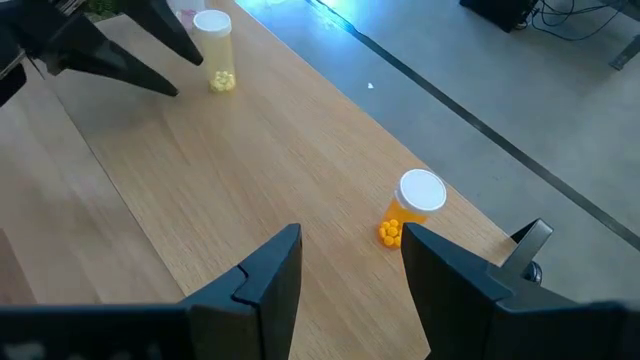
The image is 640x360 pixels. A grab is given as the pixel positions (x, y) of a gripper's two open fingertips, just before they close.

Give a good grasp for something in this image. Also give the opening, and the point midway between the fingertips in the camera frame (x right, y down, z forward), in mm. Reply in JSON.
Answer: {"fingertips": [[373, 189], [439, 237]], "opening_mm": 49, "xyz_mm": [48, 20, 198]}

